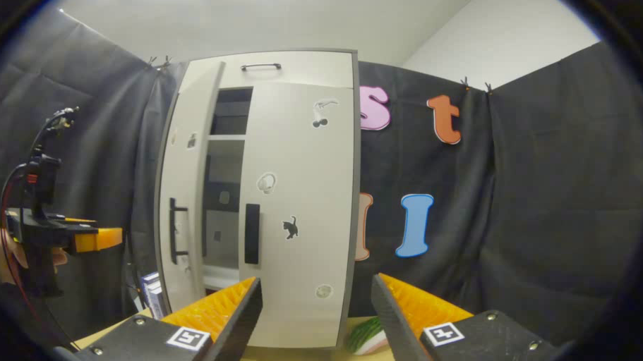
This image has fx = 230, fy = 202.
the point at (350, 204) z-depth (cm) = 51
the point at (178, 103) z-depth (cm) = 50
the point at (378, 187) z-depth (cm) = 90
